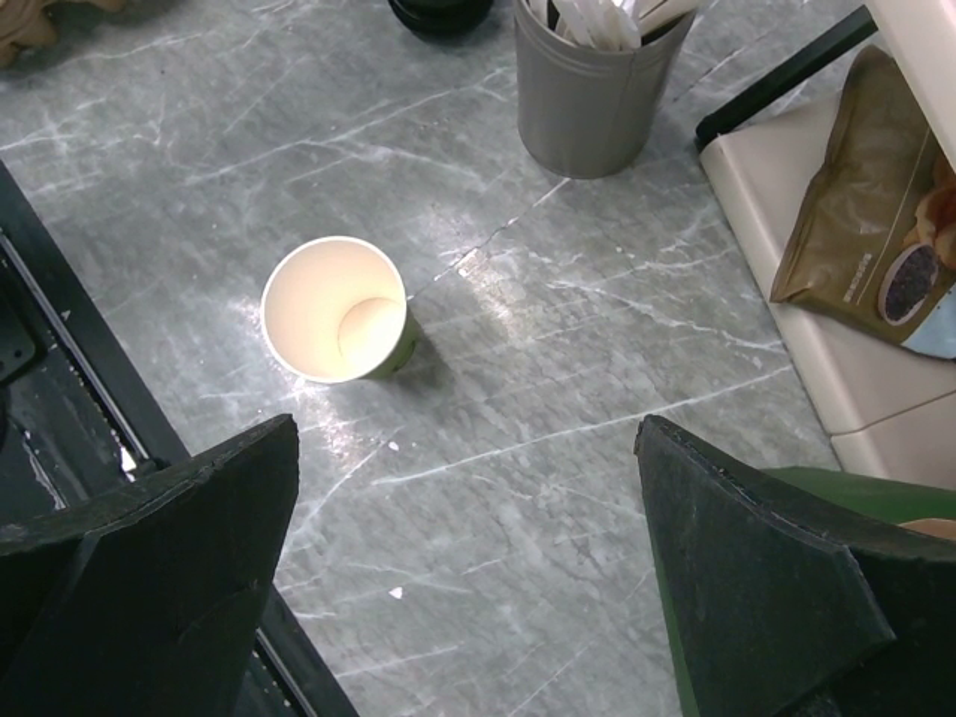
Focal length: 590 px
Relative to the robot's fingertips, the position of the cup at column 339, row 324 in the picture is higher.
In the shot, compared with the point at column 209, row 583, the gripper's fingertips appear higher.
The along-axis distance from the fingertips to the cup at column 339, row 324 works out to 23 centimeters.
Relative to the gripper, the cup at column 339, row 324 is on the left.
